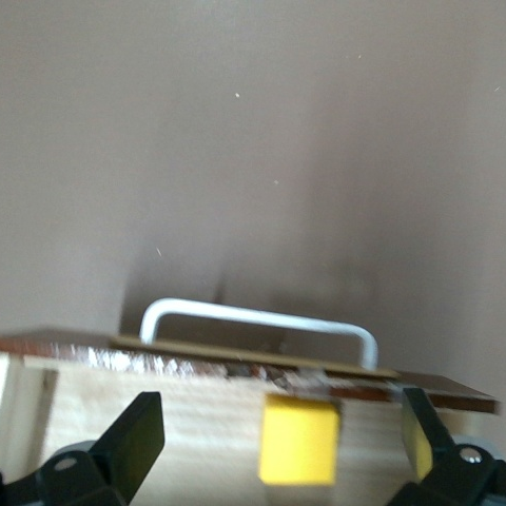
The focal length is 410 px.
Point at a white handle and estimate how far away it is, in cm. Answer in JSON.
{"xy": [166, 306], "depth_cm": 33.9}
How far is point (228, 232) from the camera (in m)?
0.440
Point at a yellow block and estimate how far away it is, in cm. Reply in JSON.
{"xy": [299, 436], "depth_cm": 27.9}
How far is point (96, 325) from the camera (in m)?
0.418
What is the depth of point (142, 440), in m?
0.131
